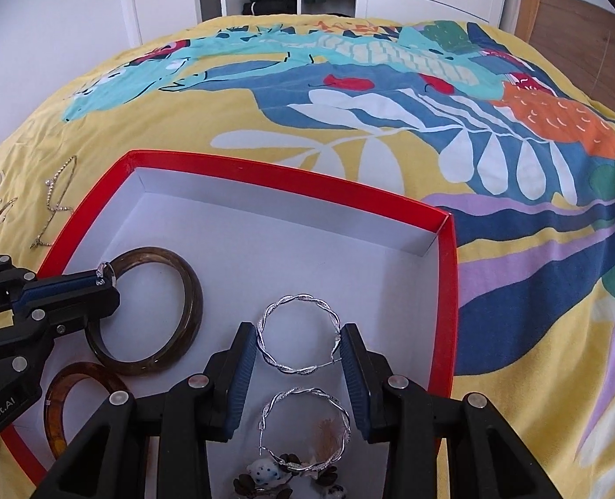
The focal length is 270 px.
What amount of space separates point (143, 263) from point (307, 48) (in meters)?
0.45

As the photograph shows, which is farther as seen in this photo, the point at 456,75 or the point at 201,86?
the point at 456,75

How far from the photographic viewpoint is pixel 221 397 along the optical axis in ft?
0.23

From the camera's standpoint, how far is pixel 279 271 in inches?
5.49

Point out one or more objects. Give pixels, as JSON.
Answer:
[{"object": "twisted silver hoop earring", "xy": [299, 333]}, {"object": "sparkly chain", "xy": [53, 208]}, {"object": "small silver ring", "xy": [106, 270]}, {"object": "amber bangle", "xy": [55, 406]}, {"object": "matching hoop", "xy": [305, 428]}, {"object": "thin gold bangle", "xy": [2, 213]}]

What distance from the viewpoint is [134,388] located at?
0.329 ft

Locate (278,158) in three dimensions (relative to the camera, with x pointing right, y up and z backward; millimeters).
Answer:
(-20, 66, -187)

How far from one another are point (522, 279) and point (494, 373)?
0.07m

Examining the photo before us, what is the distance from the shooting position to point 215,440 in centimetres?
6.1

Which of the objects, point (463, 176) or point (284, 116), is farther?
point (284, 116)

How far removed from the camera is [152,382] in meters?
0.10

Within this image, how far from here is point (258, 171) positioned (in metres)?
0.14

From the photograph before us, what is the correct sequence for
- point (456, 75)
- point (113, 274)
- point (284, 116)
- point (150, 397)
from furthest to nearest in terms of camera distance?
point (456, 75)
point (284, 116)
point (113, 274)
point (150, 397)

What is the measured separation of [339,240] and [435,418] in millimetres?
106

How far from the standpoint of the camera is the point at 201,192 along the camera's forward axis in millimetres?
159

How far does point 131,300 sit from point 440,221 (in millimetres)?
172

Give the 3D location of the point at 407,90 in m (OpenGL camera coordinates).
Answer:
(0.116, 0.184, -0.259)

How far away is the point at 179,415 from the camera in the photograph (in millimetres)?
57
